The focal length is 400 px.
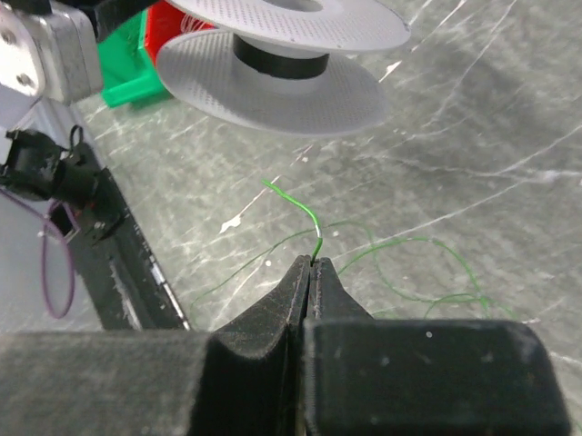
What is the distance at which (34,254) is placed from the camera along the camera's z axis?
27.78 inches

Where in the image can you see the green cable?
(299, 204)

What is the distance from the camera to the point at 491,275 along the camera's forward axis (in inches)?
15.02

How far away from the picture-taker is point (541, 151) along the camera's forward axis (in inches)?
15.39

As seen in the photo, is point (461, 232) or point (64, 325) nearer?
point (461, 232)

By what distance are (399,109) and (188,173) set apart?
0.32 meters

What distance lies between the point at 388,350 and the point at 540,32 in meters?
0.53

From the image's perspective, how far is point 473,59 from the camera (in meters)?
0.45

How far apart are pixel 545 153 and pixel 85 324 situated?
25.54 inches

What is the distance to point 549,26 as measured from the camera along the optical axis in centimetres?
42.2

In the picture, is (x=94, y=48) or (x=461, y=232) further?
(x=461, y=232)

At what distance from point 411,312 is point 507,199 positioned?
15.7cm

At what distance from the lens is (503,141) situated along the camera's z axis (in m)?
0.41

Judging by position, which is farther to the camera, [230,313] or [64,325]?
[64,325]

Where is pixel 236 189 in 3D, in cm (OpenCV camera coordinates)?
(-7.3, -4.0, 55.6)

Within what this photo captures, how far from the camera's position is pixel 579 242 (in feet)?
1.16

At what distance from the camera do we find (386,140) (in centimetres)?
47.5

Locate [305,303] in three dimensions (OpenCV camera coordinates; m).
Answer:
(0.004, 0.021, 0.099)
